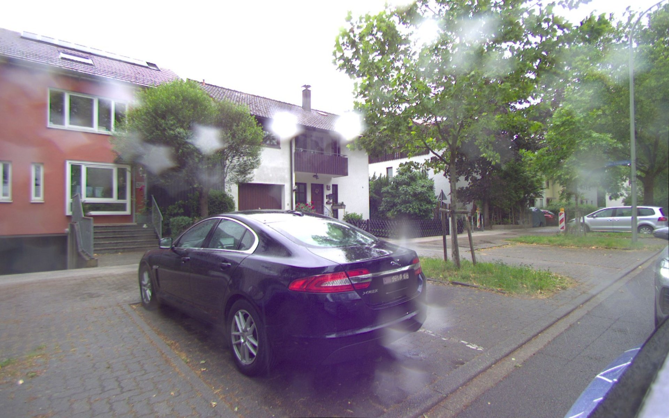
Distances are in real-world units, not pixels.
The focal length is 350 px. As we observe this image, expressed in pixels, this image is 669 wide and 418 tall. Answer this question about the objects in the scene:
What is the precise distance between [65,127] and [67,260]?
5074 millimetres

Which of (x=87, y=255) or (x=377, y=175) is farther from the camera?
(x=377, y=175)

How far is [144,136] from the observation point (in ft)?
33.4

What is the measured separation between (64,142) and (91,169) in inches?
50.7

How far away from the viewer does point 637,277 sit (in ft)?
24.8

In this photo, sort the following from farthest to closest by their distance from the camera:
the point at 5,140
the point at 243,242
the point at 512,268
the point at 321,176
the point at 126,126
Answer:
the point at 321,176
the point at 5,140
the point at 126,126
the point at 512,268
the point at 243,242

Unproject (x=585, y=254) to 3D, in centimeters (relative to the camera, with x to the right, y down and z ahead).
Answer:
(815, 152, 1101)

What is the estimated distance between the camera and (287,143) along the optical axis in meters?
17.3

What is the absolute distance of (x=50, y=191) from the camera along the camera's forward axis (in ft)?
43.3

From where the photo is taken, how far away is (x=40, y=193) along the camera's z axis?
13.1 metres

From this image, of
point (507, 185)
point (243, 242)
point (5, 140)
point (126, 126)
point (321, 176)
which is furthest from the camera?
point (507, 185)

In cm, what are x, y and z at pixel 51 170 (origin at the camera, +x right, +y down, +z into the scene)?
(-1068, -126, 1324)

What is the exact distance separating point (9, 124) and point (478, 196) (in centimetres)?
2503

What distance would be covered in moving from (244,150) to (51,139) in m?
7.42

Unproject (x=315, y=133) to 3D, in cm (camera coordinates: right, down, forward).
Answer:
(-86, -397, 2009)

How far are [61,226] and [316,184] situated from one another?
12.0m

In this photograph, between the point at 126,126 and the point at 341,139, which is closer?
the point at 126,126

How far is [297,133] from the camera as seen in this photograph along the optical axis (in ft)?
63.4

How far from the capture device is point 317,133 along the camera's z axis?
20205 millimetres

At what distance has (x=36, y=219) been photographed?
42.4 ft

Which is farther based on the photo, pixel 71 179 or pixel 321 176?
pixel 321 176

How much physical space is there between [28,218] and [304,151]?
11.5 m

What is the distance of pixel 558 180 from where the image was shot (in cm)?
1551
